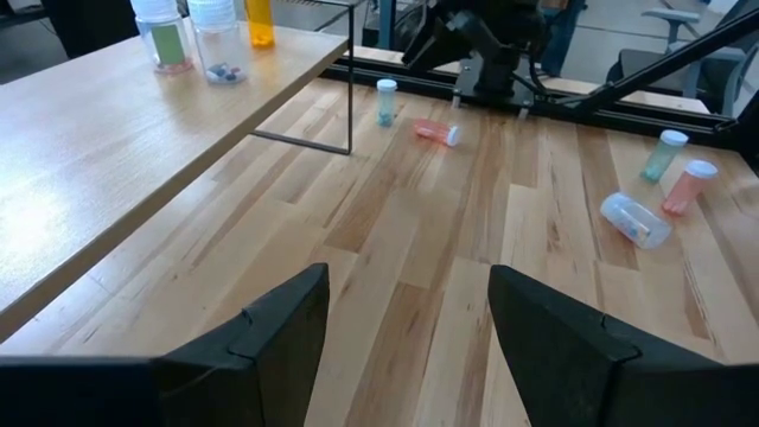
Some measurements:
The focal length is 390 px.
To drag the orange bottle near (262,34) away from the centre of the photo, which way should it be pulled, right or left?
left
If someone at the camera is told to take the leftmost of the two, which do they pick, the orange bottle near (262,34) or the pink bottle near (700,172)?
the orange bottle
